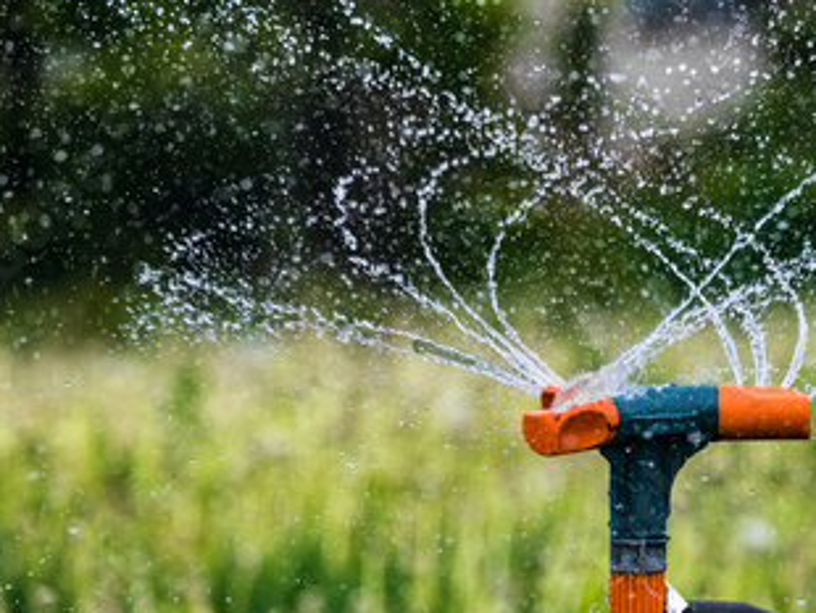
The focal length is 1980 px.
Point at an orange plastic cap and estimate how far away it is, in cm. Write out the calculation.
Location: (764, 414)
Edge pixels: (719, 409), (809, 416)
Size in the image = √((809 − 719)² + (416 − 409)²) = 90 px
Real size ≈ 4.9 cm
Depth = focal length × real size ÷ size in the image = 1980 × 4.9 ÷ 90 = 107.8 cm
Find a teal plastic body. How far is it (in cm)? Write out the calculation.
Location: (656, 453)
Edge pixels: (619, 540), (685, 385)
Size in the image = √((685 − 619)² + (540 − 385)²) = 168 px
Real size ≈ 9.2 cm
Depth = focal length × real size ÷ size in the image = 1980 × 9.2 ÷ 168 = 108.4 cm
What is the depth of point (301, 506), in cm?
156.9
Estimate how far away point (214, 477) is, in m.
1.609
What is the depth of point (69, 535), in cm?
161.0
